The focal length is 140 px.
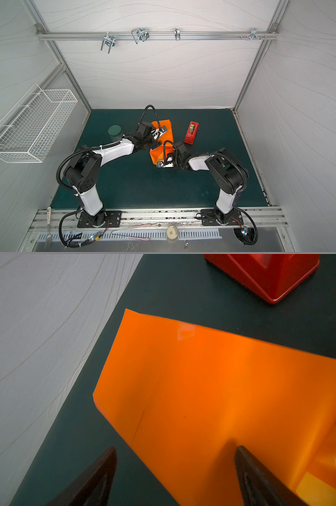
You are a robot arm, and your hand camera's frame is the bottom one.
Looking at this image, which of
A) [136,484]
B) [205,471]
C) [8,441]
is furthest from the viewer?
[8,441]

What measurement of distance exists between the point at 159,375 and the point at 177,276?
0.698 ft

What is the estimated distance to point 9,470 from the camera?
1.156ft

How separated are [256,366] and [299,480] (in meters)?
0.067

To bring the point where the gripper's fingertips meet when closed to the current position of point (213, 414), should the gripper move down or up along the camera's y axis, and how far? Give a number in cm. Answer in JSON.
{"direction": "up", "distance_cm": 2.4}

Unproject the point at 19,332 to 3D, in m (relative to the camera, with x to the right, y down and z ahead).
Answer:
(-0.273, -0.083, 0.275)

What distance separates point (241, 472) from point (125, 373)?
14.1cm

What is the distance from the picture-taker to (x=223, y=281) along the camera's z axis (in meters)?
0.206

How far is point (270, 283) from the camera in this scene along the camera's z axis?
0.150m

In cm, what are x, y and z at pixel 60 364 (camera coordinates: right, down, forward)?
(-25.0, -3.5, 34.2)

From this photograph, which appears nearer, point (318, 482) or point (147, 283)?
point (318, 482)

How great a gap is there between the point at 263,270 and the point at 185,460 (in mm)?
199

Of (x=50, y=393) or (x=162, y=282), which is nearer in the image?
(x=162, y=282)

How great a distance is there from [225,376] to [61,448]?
37.3cm

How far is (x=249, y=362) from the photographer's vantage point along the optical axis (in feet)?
0.321

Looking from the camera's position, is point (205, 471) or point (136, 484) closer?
point (205, 471)

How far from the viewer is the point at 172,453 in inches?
4.60

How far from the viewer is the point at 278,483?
6.2 cm

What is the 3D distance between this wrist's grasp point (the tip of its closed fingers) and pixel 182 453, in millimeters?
18

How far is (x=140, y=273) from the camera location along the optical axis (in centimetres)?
31.9

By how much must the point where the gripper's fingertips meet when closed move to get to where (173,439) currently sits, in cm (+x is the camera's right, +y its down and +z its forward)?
(-0.1, -0.2, 2.3)

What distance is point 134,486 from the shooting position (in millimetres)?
212

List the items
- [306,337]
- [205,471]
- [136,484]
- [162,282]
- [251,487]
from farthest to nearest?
[162,282]
[136,484]
[306,337]
[205,471]
[251,487]

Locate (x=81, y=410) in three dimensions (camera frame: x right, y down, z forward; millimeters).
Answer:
(-184, 61, 315)

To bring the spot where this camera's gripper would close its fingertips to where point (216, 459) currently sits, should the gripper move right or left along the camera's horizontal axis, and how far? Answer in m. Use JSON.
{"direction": "right", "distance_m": 0.028}

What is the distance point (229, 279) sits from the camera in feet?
0.663

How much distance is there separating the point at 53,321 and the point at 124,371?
24.5cm
